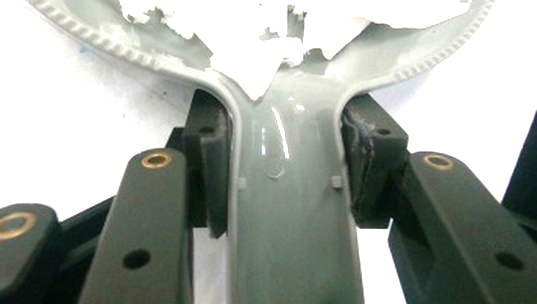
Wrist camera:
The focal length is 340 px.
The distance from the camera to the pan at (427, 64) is 10.0 centimetres.
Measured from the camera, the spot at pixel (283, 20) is 10.7 centimetres away.
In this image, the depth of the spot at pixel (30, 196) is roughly 9.1 centimetres.
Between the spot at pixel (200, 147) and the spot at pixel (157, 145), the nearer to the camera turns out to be the spot at pixel (200, 147).
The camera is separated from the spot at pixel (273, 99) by 9.9 centimetres.
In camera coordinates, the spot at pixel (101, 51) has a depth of 8.1 centimetres.
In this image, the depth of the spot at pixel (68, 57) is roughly 9.9 centimetres.
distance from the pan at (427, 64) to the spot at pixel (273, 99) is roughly 4.6 centimetres
